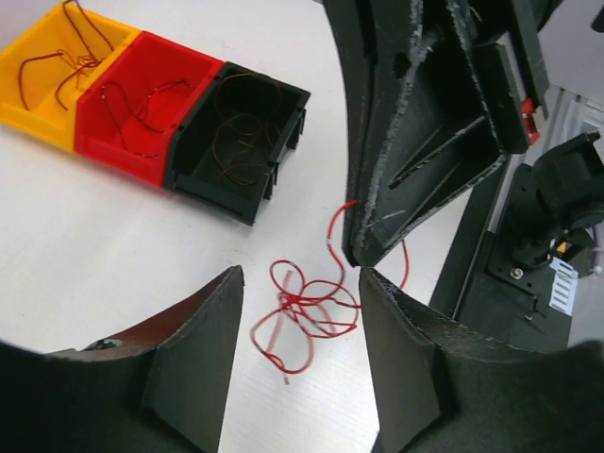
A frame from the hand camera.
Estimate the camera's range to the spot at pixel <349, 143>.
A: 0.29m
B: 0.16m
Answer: B
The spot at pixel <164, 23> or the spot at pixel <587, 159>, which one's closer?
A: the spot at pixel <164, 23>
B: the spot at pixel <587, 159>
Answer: B
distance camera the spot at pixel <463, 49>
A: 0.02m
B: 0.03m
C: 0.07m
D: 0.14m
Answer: D
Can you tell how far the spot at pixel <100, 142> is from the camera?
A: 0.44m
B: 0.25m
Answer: A
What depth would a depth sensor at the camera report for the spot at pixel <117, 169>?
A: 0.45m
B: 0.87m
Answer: A
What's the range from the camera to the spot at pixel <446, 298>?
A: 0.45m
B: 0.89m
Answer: A
